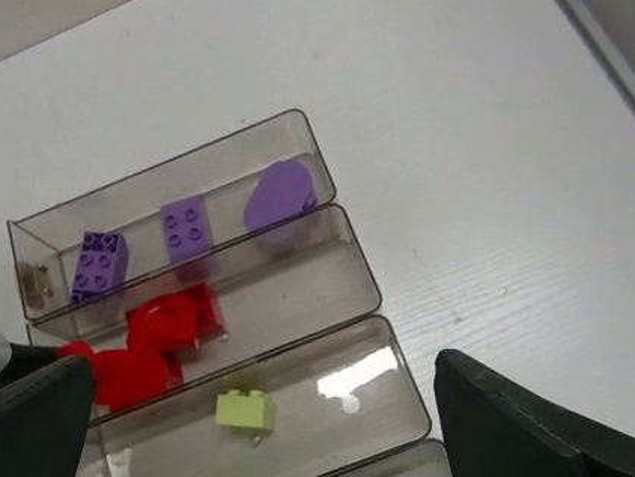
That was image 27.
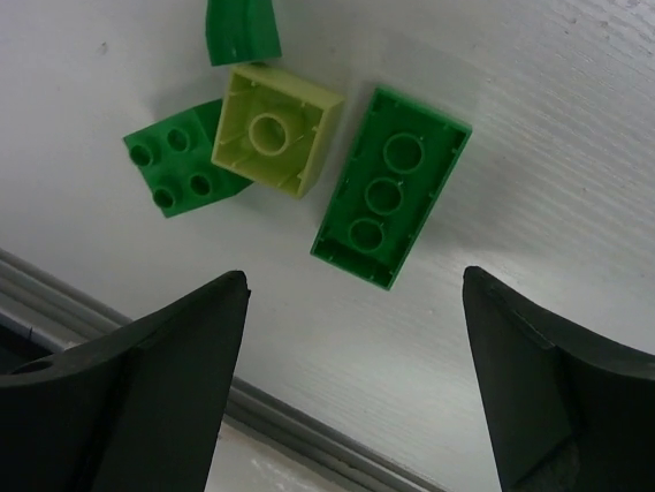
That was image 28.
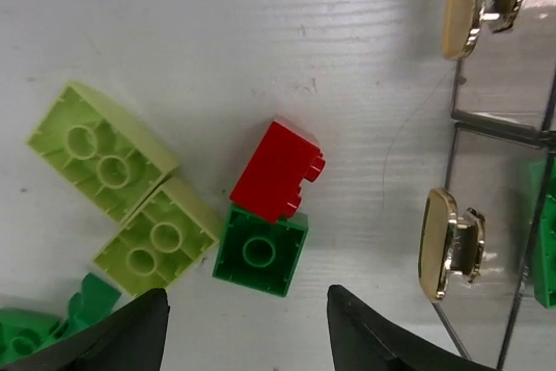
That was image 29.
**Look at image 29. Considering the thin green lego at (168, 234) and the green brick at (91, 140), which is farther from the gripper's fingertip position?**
The green brick.

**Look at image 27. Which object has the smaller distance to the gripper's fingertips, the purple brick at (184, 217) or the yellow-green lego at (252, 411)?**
The yellow-green lego.

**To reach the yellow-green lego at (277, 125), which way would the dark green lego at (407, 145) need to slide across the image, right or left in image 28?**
Left.

